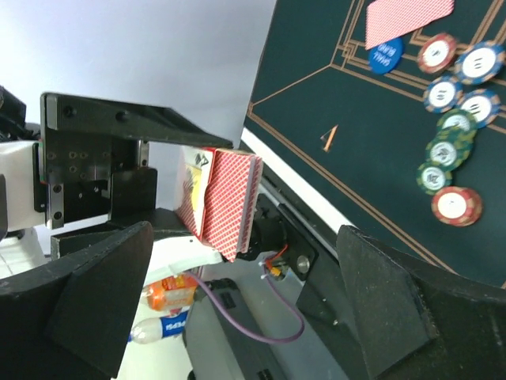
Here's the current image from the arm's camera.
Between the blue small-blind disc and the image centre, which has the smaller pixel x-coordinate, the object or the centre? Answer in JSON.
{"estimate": "the centre"}
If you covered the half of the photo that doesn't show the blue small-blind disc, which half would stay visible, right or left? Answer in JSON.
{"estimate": "right"}
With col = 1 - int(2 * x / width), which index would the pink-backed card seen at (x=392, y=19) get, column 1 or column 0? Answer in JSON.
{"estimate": "column 0"}
